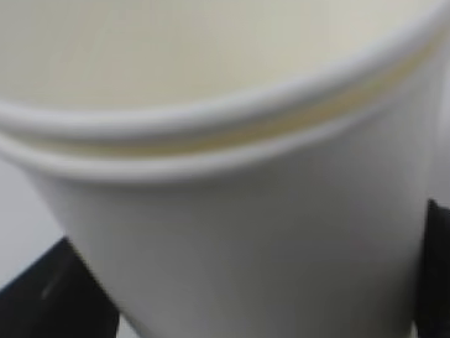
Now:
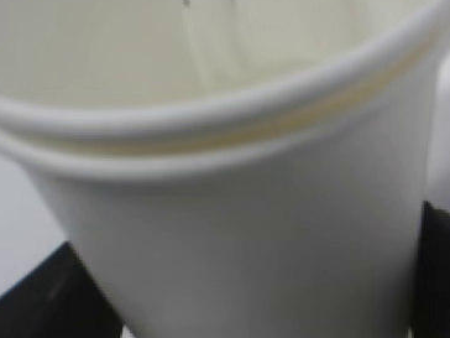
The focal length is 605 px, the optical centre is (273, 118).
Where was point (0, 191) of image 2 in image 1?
out of view
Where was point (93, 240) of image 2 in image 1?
on the gripper
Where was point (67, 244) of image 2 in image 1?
on the gripper
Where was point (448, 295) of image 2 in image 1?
on the gripper
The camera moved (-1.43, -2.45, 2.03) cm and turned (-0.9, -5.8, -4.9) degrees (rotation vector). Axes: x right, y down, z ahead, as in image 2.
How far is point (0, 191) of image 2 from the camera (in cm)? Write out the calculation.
In image 1: out of view, so can't triangulate
Estimated depth ≈ 27.6 cm
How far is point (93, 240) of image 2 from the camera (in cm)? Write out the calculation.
In image 1: it moves with the camera, so can't triangulate
Estimated depth ≈ 8.4 cm
